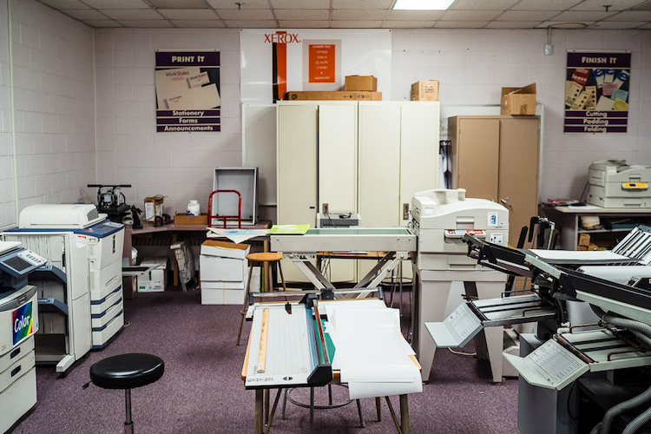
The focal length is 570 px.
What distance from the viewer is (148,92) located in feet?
20.9

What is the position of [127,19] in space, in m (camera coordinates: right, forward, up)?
(-2.05, 5.89, 2.04)

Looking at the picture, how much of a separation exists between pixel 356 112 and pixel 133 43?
2.64 metres

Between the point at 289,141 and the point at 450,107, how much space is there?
1861mm

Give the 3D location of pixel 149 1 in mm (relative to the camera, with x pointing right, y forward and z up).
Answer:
(-1603, 5211, 1967)

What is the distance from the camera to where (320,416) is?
339 cm

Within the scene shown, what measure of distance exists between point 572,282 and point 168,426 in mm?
2346

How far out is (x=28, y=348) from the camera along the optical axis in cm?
335

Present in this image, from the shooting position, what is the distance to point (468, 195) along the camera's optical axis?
585 centimetres

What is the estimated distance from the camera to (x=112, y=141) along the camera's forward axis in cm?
641

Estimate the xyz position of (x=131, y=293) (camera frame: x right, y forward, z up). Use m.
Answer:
(-1.97, 5.81, -0.78)

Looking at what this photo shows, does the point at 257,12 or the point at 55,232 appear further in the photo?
the point at 257,12

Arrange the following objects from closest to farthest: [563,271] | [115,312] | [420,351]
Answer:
[563,271] → [420,351] → [115,312]

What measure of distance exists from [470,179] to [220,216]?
266 cm

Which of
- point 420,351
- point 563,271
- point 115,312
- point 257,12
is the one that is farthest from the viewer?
point 257,12

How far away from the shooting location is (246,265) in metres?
5.66

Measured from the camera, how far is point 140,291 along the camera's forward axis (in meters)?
6.09

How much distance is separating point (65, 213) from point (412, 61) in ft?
13.0

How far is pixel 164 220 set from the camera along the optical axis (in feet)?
20.1

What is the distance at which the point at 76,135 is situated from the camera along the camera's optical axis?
19.4ft

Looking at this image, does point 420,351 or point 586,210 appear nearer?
point 420,351

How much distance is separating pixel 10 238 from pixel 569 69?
18.7ft

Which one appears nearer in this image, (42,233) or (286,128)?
(42,233)
